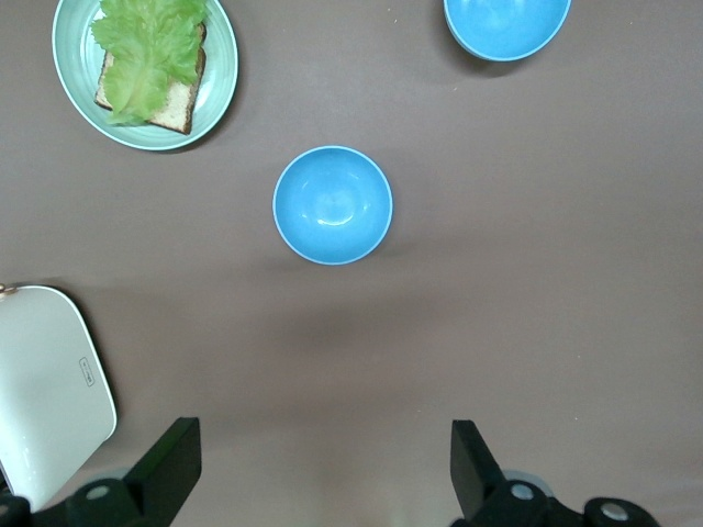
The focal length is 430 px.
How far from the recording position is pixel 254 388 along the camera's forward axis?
0.59 metres

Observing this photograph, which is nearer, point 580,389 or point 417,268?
point 417,268

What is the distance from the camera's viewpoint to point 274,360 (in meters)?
0.58

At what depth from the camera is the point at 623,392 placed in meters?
0.60

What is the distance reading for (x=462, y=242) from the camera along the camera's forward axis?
0.55m

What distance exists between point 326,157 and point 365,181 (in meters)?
0.05

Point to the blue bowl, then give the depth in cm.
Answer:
(331,205), 51.3 cm

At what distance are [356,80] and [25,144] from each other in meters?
0.40

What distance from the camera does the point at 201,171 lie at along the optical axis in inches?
20.44

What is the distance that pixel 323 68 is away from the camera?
0.49 meters

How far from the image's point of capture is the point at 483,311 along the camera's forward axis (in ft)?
1.87

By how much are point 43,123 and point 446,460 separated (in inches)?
27.18

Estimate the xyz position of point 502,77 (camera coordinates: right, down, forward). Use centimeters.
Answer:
(17.5, -22.6, 50.1)

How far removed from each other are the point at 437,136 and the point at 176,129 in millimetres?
307

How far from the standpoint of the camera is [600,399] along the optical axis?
0.60 m

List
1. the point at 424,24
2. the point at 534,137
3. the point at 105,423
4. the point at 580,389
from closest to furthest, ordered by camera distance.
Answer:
the point at 424,24, the point at 534,137, the point at 105,423, the point at 580,389

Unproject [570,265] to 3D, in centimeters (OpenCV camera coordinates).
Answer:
(28.3, -0.4, 55.6)

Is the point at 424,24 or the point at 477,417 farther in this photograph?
the point at 477,417
